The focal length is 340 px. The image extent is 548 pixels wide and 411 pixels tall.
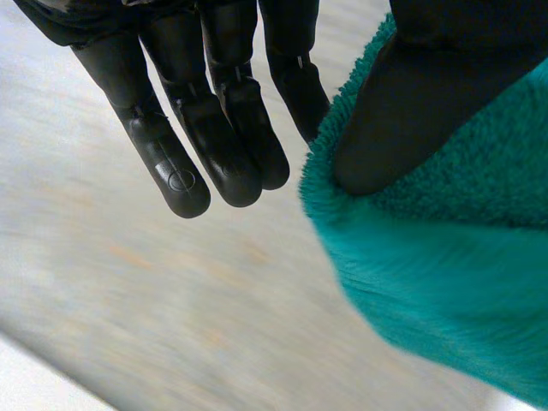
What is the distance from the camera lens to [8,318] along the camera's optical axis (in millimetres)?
563

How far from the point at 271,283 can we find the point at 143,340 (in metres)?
0.228

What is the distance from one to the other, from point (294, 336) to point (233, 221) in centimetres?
20.2

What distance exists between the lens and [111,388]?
1.760 ft

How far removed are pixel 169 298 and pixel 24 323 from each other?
258 mm

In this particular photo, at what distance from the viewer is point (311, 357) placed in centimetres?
51.0

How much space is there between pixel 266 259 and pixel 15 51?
59.8 centimetres

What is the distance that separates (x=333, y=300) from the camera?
0.514 meters

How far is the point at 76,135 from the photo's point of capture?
22.97 inches

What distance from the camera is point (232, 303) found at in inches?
20.83

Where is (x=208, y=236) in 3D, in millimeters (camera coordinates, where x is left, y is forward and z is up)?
(107, 542, -46)

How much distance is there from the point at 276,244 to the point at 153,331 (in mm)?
243

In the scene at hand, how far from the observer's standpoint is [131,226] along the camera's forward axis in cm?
55.7

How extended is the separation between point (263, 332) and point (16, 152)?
1.749 feet

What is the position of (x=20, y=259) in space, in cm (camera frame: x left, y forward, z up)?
(43.7, 57.2, -8.7)

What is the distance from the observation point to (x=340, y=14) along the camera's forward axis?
1.766 ft

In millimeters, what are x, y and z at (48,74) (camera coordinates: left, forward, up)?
(409, 602, 241)

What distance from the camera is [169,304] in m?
0.539
